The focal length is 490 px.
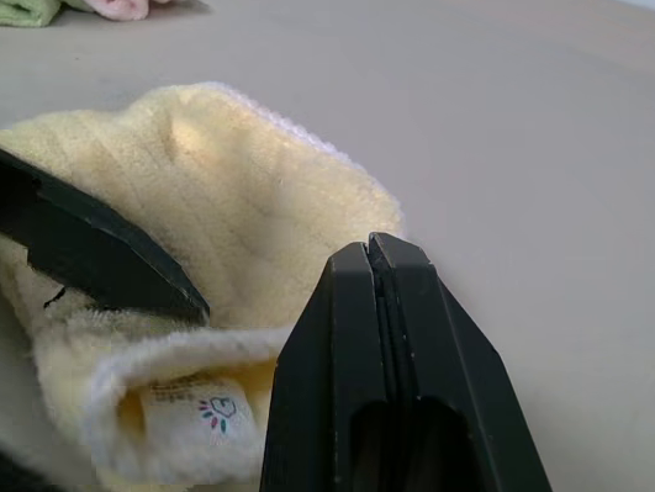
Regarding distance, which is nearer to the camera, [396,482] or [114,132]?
[396,482]

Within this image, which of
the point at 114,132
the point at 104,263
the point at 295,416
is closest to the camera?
the point at 295,416

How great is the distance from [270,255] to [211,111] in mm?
65

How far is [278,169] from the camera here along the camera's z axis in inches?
6.52

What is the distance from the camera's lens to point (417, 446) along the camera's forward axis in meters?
0.062

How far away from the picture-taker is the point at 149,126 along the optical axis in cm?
18.5

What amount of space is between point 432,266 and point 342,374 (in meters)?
0.026

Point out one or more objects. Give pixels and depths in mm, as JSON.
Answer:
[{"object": "small printed label", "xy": [199, 408], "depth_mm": 115}]

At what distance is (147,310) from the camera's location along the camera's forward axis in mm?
128

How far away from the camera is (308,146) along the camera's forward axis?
16.5cm

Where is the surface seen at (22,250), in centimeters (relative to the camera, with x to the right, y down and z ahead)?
(-9.6, 0.2, 15.3)

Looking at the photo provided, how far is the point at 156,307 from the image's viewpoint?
0.414 feet

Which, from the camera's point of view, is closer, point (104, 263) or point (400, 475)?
point (400, 475)

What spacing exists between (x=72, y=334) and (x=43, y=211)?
3.4cm

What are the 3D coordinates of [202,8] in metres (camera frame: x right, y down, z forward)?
(-0.109, -0.209, 0.417)

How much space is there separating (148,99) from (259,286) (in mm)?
101

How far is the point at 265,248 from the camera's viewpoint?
16.3cm

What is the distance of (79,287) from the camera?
13.6 centimetres
